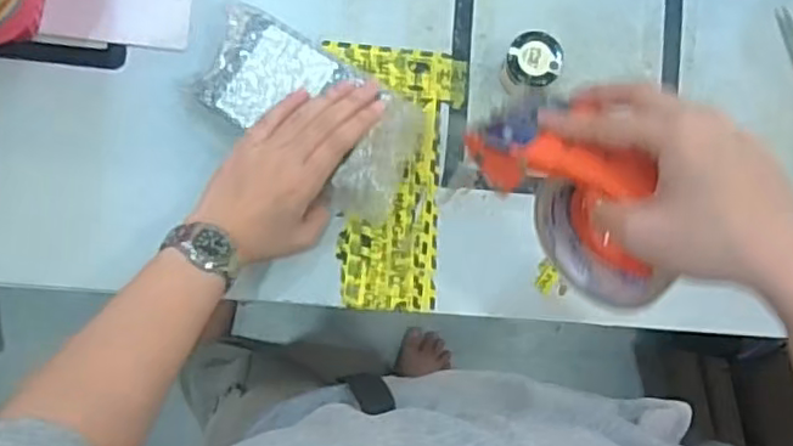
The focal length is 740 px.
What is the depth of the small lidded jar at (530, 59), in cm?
59.4
